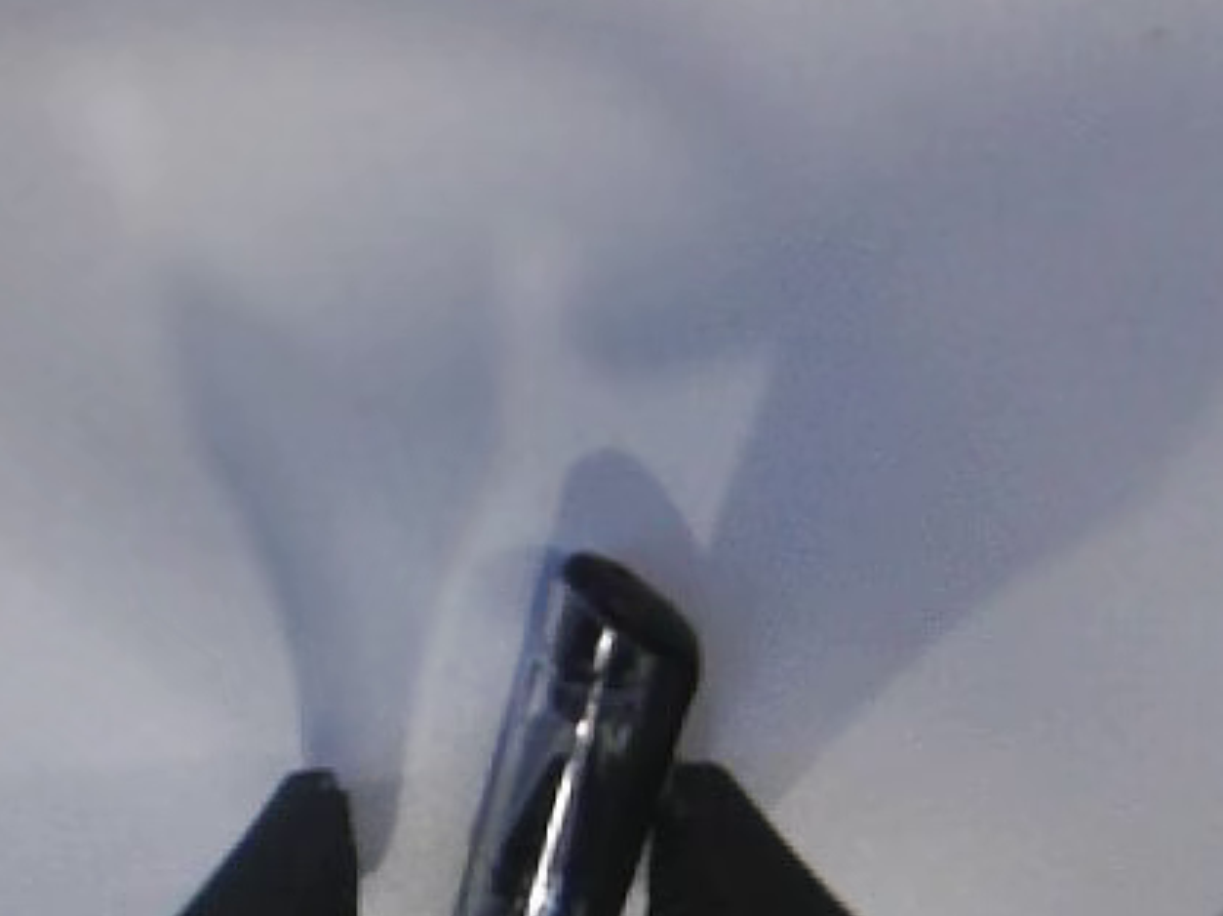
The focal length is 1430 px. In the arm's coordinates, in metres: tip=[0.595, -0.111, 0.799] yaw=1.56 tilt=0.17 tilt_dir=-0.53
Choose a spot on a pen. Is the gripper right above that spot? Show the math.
Pen: pixel (612, 659)
Spot straight below the gripper: (491, 810)
Gap right in the picture ≈ 0.010 m
Gap up in the picture ≈ 0.020 m
Picture right, in the arm's axes = (cos(yaw), sin(yaw)) = (cos(1.56), sin(1.56)) = (0.011, 1.000)
Picture up, in the arm's axes = (-sin(yaw), cos(yaw)) = (-1.000, 0.011)
Move = gap right * picture right + gap up * picture up = 0.010 * (0.011, 1.000) + 0.020 * (-1.000, 0.011) = (-0.020, 0.010) m
Target = tip + move = (0.595, -0.111) + (-0.020, 0.010) = (0.575, -0.101) m
Distance to move = sqrt((-0.020)^2 + 0.010^2) = 0.022 m
Lined up (within 0.02 m)? 0.022 >= 0.02, so no
